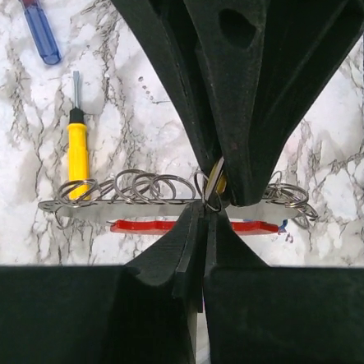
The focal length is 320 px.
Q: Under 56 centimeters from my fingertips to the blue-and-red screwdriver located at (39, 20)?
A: Yep
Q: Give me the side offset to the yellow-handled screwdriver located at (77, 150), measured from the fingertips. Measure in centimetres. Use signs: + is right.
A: -13.4
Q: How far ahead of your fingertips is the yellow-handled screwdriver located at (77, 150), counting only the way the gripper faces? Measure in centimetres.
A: 13.7
